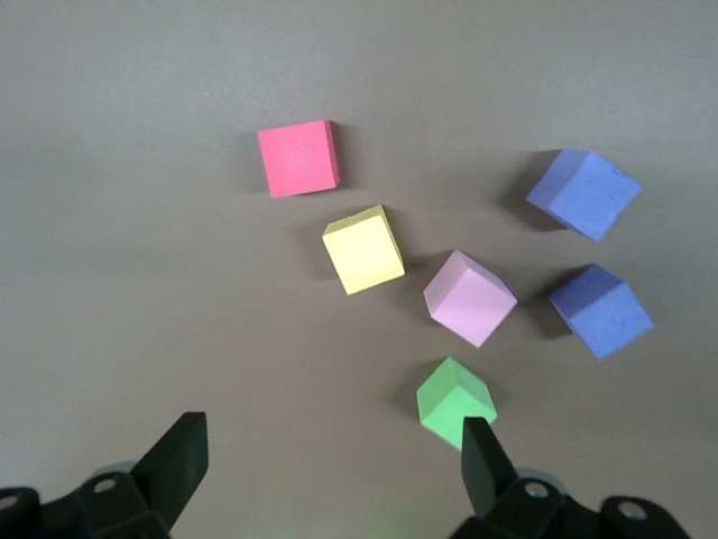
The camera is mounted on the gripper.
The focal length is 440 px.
**If one person said the matte purple cube at (x=581, y=190) is left of the yellow block at (x=360, y=244) and another said the yellow block at (x=360, y=244) is left of the matte purple cube at (x=581, y=190), which claim would be right, the first claim or the second claim?**
The second claim.

**If a scanner moves across this frame left to right, which of the pink block at (x=297, y=152) or the matte purple cube at (x=581, y=190) gets scanned earlier?**
The pink block.

**If the gripper slid straight sideways into the pink block at (x=297, y=152), which side of the pink block at (x=297, y=152), as the camera sees it, would take the hit, left or right?**
Right.

